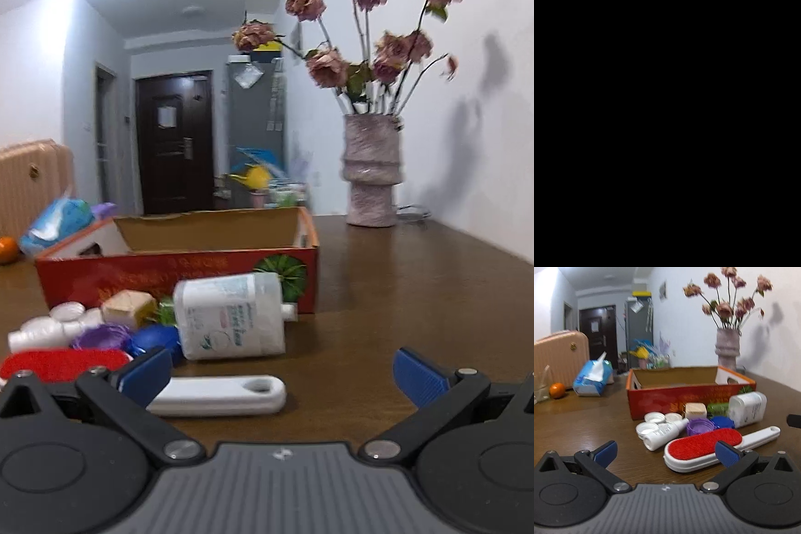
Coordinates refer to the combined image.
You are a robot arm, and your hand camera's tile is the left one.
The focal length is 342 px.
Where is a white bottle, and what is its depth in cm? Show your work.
Pixel: (233, 319)
Edges: (176, 321), (283, 312)
Size in pixels = sqrt((283 - 176)**2 + (321 - 312)**2) = 107 px
Real size ~ 8.3 cm
Depth = focal length * real size / size in pixels = 342 * 8.3 / 107 = 26.5 cm
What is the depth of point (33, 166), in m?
0.560
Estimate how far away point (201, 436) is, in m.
0.194
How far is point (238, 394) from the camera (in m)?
0.208
